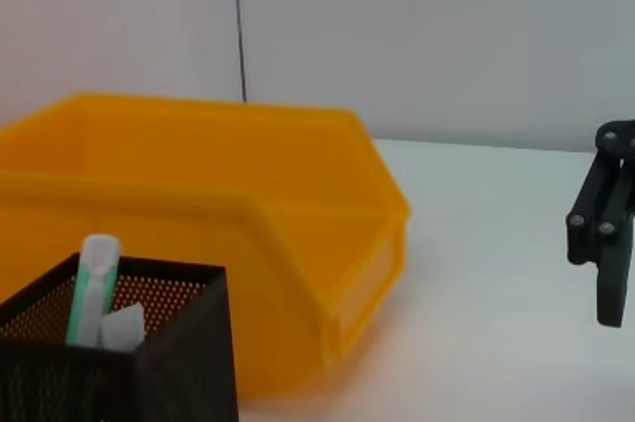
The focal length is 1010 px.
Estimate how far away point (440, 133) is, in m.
0.944
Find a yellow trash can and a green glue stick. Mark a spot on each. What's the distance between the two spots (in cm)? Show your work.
Yellow trash can: pixel (282, 196), depth: about 60.9 cm
Green glue stick: pixel (98, 265), depth: about 41.2 cm
Offset in the image plane: about 4.1 cm
Depth offset = 60.9 - 41.2 = 19.7 cm
Total distance = sqrt(offset in the image plane^2 + depth offset^2) = sqrt(4.1^2 + 19.7^2) = 20.1 cm
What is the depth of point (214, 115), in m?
0.606
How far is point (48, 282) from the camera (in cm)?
41.7
